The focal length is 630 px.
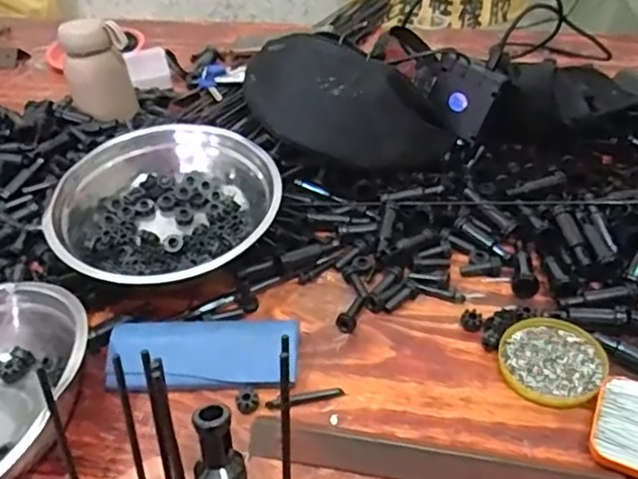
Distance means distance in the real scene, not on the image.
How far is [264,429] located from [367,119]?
1.126 ft

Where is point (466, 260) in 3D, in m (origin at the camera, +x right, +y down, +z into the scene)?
(0.147, 0.021, 0.631)

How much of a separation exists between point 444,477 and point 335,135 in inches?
14.49

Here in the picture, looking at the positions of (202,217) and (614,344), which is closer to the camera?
(614,344)

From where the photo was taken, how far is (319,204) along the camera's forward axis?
0.690m

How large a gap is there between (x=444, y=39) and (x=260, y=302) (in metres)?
0.666

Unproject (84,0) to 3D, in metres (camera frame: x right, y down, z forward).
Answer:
(-0.784, -0.800, 2.113)

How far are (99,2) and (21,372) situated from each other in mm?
1870

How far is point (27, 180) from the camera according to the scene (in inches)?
29.80

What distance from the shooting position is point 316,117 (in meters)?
0.683

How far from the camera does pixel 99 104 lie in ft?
2.763

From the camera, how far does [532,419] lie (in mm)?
492

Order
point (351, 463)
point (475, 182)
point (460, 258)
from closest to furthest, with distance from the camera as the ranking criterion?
point (351, 463)
point (460, 258)
point (475, 182)

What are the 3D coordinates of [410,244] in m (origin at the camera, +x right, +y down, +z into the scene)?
(0.090, 0.005, 0.621)

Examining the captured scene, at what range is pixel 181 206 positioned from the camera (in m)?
0.678

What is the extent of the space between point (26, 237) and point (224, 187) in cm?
21.8

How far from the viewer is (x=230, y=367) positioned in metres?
0.542

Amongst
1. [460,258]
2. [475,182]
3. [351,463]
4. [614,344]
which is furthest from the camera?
[475,182]

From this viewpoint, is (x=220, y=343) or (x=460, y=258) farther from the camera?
(x=460, y=258)

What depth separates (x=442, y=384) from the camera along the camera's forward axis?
523 millimetres

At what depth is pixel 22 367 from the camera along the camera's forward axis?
0.563 meters

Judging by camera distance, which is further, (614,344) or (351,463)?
(614,344)

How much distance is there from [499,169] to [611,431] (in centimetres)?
33.7
